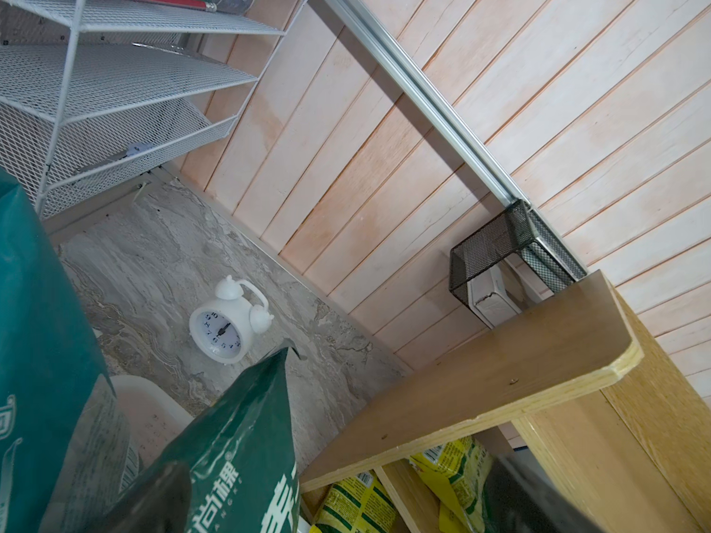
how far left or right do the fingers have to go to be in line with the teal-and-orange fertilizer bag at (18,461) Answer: 11.8 cm left
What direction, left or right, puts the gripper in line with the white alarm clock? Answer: left
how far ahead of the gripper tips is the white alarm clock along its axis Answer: around 29.0 cm
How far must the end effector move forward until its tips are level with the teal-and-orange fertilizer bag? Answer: around 1.4 cm
